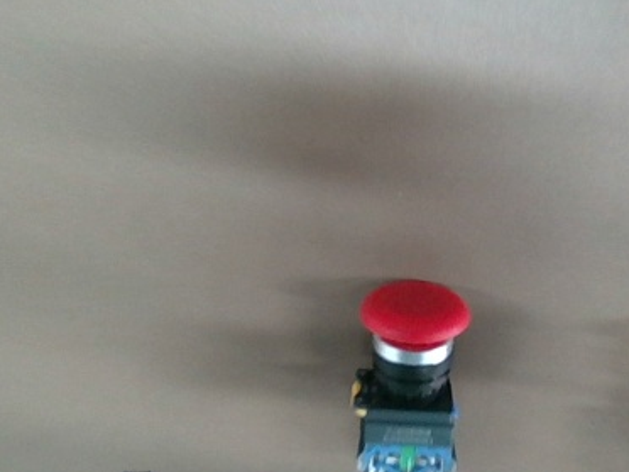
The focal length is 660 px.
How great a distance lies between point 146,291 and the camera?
0.856ft

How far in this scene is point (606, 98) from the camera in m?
0.218

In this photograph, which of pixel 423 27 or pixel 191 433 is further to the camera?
pixel 191 433

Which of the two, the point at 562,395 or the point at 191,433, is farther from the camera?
the point at 191,433

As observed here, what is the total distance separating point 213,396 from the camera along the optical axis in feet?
0.892

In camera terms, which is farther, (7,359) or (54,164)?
(7,359)

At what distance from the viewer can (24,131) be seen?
0.247m

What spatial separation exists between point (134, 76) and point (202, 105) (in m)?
0.025

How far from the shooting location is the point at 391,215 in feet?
0.789

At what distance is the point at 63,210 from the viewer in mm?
254

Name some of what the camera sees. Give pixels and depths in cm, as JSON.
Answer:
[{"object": "small red-capped push button", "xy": [410, 386], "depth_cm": 23.0}]

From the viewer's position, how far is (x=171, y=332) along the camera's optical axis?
0.265 meters

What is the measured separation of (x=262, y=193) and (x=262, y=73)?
4.3cm

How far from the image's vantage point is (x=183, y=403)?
0.275 m

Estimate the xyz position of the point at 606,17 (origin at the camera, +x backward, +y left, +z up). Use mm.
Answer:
(-211, -98, 73)

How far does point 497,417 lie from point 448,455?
0.036 m

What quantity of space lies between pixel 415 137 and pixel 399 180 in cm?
1.6

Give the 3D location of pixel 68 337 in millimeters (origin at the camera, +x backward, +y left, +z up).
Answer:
(-271, 96, -40)
